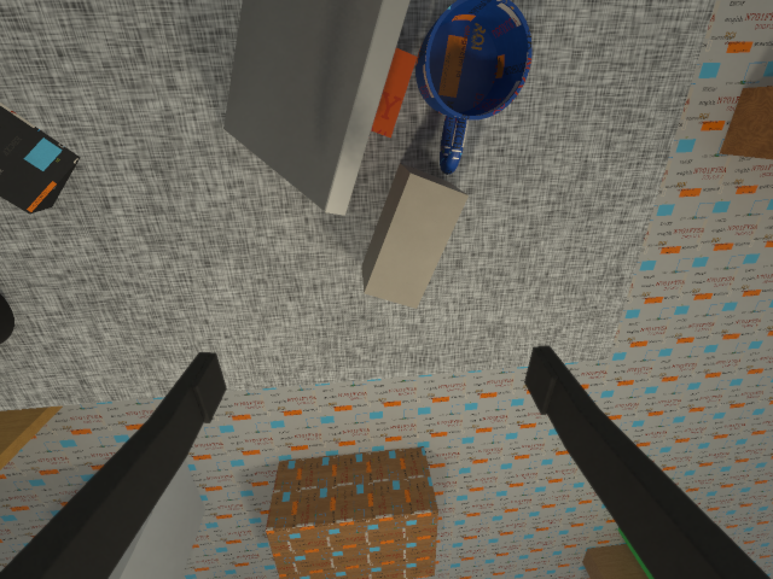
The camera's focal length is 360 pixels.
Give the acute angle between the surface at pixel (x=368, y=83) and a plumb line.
60 deg
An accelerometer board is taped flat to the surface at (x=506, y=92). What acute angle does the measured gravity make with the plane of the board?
2 deg
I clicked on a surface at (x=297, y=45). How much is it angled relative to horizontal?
59 deg
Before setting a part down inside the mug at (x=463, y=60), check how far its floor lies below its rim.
5 cm
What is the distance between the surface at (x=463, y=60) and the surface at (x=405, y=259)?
16 cm
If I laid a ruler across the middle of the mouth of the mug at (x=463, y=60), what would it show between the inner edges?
7 cm
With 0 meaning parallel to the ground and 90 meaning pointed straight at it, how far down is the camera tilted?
63 deg
